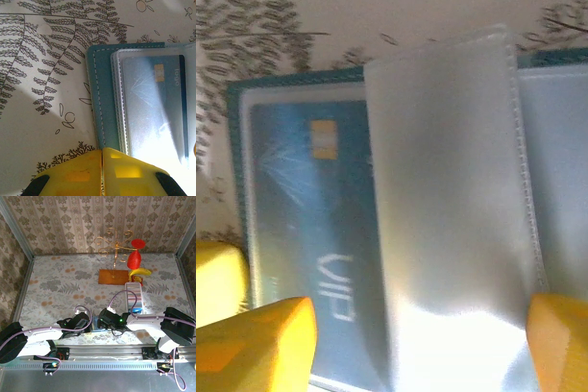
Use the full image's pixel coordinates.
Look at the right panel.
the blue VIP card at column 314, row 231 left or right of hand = left
